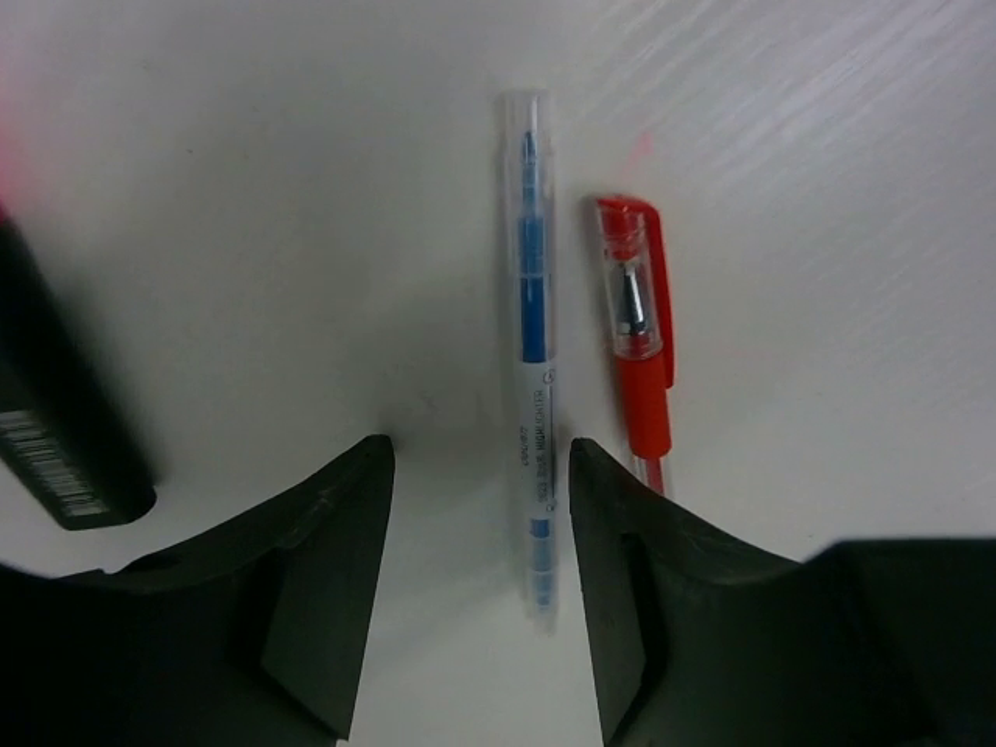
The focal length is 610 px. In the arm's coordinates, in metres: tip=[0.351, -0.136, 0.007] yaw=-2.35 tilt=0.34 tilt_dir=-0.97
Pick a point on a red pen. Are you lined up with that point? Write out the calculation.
Red pen: at (627, 218)
Where the gripper would land: (478, 442)
Offset right in the image ~ 0.030 m
Offset up in the image ~ 0.058 m
Image right, in the arm's axes = (cos(yaw), sin(yaw)) = (cos(-2.35), sin(-2.35)) = (-0.703, -0.711)
Image up, in the arm's axes = (-sin(yaw), cos(yaw)) = (0.711, -0.703)
Move = offset right * image right + offset up * image up = 0.030 * (-0.703, -0.711) + 0.058 * (0.711, -0.703) = (0.020, -0.062) m
Goal = tip + move = (0.351, -0.136) + (0.020, -0.062) = (0.371, -0.198) m
Length of the move = sqrt(0.020**2 + (-0.062)**2) = 0.065 m
Lined up (within 0.02 m)? 0.065 >= 0.02, so no
